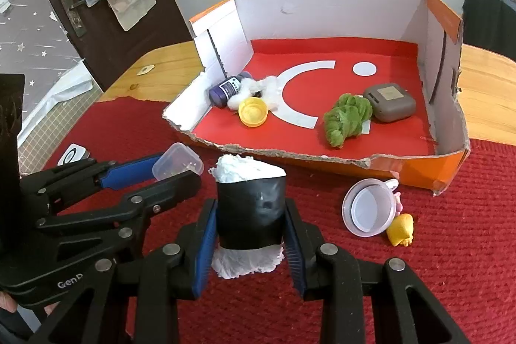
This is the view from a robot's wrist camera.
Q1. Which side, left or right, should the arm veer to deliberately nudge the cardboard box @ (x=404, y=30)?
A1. right

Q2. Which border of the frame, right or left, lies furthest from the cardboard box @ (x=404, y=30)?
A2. left

